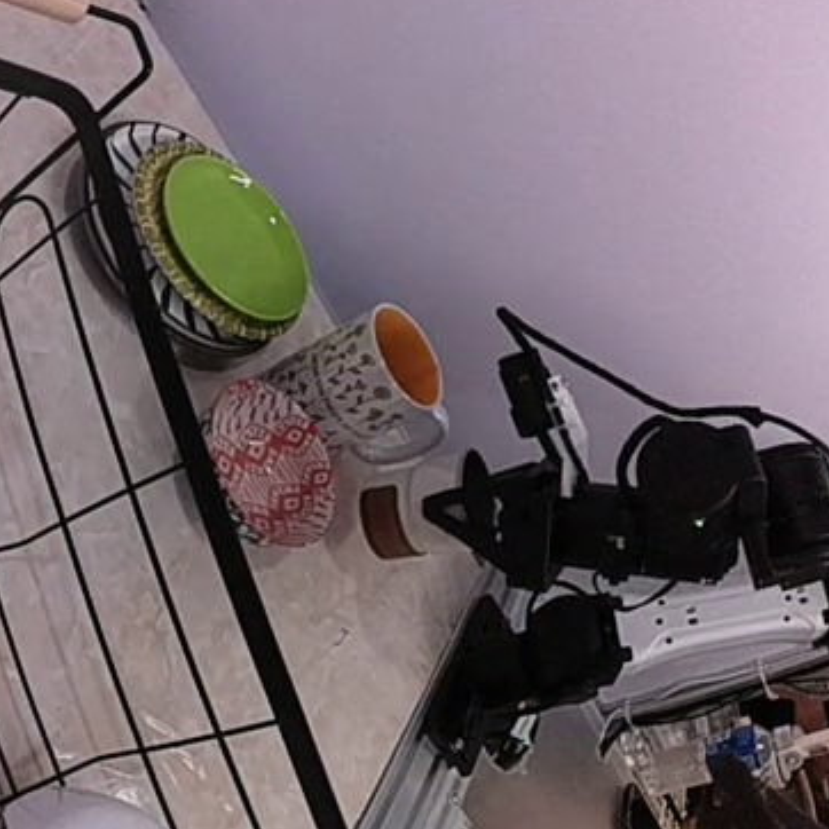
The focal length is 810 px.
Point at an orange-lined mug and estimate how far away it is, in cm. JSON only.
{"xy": [374, 376], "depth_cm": 56.8}
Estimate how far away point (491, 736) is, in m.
0.70
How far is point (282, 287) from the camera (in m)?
0.63
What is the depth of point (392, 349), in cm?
61.9
